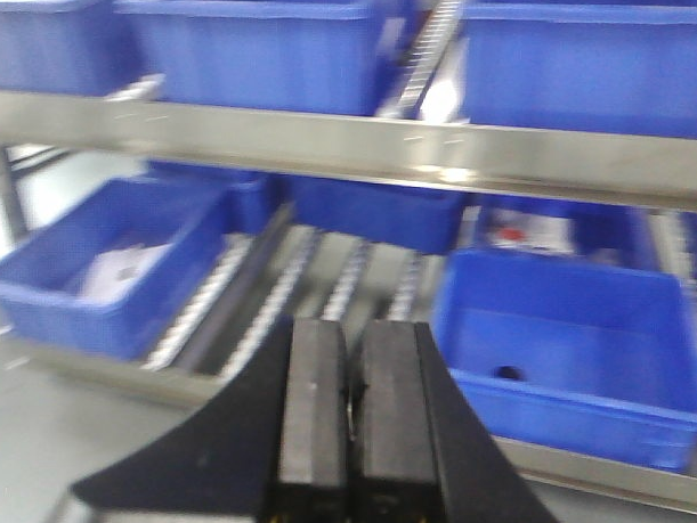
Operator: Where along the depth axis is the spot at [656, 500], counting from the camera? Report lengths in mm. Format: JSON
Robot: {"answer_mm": 1074}
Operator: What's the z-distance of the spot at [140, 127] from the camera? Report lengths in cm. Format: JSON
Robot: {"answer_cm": 84.0}
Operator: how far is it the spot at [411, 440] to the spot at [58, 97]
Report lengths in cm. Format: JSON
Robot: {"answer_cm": 100.7}
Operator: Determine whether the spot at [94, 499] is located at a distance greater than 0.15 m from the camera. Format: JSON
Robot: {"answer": false}
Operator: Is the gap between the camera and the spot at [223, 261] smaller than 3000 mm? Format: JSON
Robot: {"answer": true}
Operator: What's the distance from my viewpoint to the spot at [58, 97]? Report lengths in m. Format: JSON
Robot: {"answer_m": 0.914}
